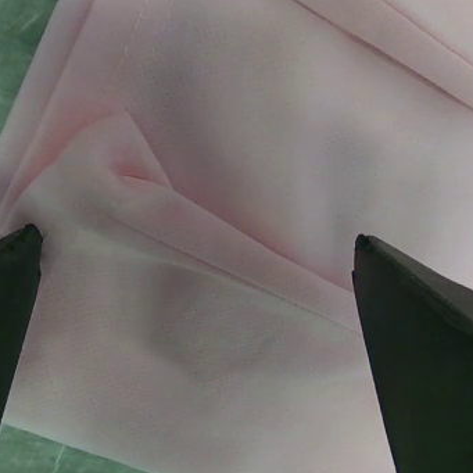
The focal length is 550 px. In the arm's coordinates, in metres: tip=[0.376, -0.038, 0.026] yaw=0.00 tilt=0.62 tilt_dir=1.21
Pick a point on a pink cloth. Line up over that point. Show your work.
Pink cloth: at (310, 47)
Going straight down, the gripper lands at: (188, 229)
Offset right in the image ≈ 0.035 m
Offset up in the image ≈ 0.052 m
Image right, in the arm's axes = (cos(yaw), sin(yaw)) = (cos(0.00), sin(0.00)) = (1.000, 0.000)
Image up, in the arm's axes = (-sin(yaw), cos(yaw)) = (0.000, 1.000)
Move = offset right × image right + offset up × image up = 0.035 × (1.000, 0.000) + 0.052 × (0.000, 1.000) = (0.035, 0.052) m
Goal = tip + move = (0.376, -0.038) + (0.035, 0.052) = (0.411, 0.014) m
Length of the move = √(0.035² + 0.052²) = 0.063 m
Lined up before the move (within 0.02 m)? 0.063 ≥ 0.02, so no
